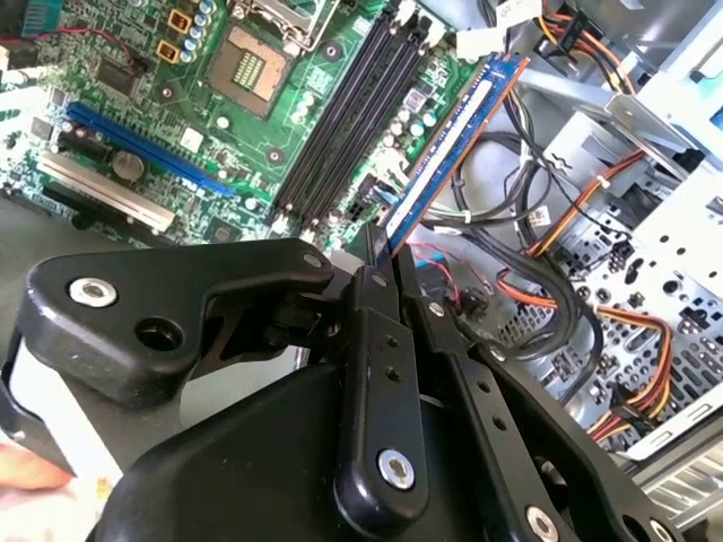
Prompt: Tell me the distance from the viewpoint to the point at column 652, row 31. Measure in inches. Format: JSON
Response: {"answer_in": 8.9}

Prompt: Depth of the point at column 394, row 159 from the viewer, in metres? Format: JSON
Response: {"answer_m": 0.280}

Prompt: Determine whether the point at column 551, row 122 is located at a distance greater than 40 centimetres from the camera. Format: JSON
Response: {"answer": false}

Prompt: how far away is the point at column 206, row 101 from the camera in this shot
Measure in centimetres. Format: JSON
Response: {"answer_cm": 28.2}

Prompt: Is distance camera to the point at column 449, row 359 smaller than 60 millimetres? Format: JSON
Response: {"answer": false}

